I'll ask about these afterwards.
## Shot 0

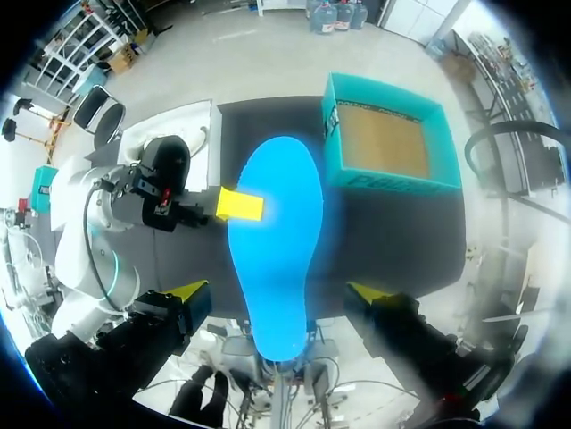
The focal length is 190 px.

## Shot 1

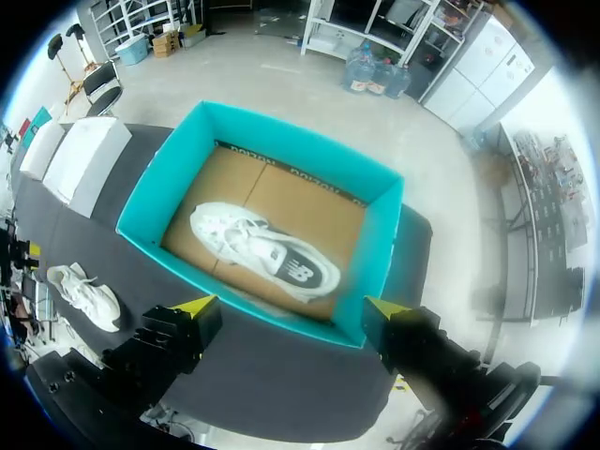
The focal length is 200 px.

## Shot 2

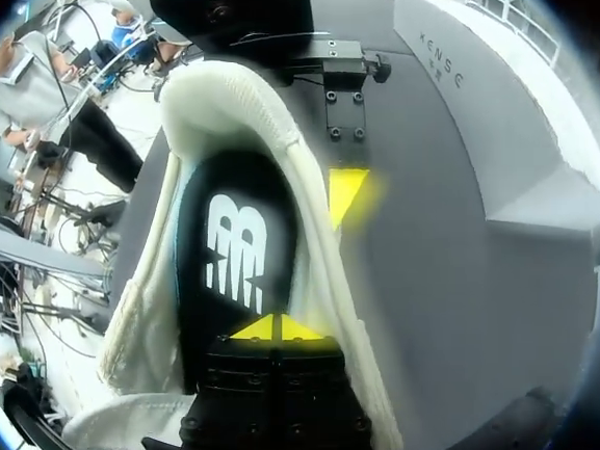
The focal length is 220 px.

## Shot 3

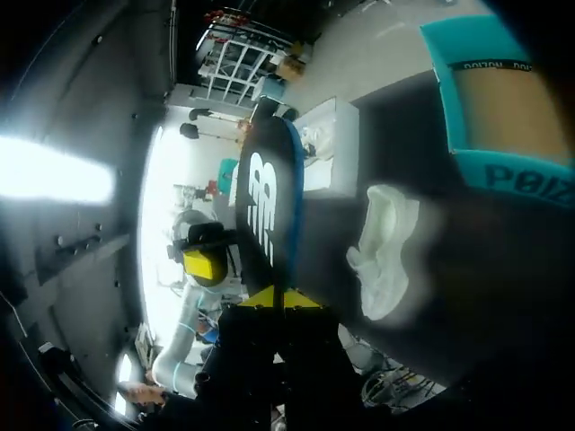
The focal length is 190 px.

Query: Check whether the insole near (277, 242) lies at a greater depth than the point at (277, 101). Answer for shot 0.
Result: no
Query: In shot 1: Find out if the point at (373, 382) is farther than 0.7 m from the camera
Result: no
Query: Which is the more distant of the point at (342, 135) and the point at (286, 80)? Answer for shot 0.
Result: point at (286, 80)
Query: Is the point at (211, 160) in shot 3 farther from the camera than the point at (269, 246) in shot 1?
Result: yes
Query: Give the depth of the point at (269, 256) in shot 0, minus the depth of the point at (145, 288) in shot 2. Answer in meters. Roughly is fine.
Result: 0.10
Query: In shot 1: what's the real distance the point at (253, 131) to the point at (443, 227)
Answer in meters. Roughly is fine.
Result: 1.71
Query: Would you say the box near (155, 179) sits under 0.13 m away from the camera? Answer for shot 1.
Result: no
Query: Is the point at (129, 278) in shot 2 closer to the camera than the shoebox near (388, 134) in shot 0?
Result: yes
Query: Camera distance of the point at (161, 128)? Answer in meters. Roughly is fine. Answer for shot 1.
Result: 0.44
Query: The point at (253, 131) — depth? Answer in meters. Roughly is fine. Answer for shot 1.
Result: 0.35
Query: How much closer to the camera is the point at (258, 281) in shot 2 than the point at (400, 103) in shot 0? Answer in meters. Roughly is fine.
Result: 0.32
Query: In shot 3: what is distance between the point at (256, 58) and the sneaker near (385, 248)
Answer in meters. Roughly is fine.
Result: 4.32
